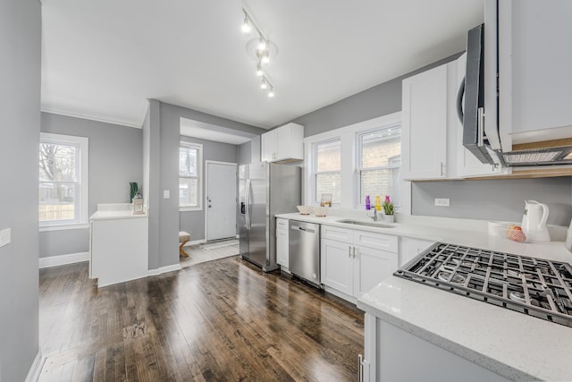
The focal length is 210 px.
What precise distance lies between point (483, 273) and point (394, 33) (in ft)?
6.69

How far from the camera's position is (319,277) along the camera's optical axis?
272 cm

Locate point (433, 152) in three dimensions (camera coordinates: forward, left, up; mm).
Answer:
(2023, -1396, 363)

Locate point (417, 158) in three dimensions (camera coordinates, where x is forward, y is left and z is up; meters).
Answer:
(2.13, -1.31, 0.32)

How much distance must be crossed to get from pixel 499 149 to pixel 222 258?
13.8 feet

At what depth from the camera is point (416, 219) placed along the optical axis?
7.98 ft

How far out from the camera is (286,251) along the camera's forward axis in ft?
10.7

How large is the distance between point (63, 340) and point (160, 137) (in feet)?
8.53

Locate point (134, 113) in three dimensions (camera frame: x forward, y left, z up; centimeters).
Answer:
(381, 270, 138)

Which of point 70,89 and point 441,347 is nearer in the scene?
point 441,347

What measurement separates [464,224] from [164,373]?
2840 mm

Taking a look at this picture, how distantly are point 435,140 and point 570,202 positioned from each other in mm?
1032

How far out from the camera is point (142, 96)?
3.16m

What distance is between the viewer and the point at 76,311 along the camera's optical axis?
2273 mm

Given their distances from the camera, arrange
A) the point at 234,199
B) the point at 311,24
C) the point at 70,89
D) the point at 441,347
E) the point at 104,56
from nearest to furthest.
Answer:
the point at 441,347
the point at 311,24
the point at 104,56
the point at 70,89
the point at 234,199

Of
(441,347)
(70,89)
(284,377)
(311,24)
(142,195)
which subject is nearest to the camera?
(441,347)

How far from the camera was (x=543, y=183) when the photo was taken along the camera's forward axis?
5.74 ft

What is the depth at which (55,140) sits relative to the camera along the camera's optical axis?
12.0ft

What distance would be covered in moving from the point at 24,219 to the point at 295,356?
209 centimetres

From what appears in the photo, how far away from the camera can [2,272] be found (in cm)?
112

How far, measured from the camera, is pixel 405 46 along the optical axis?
6.91ft

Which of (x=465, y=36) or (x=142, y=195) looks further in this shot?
(x=142, y=195)

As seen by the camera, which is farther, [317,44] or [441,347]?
[317,44]
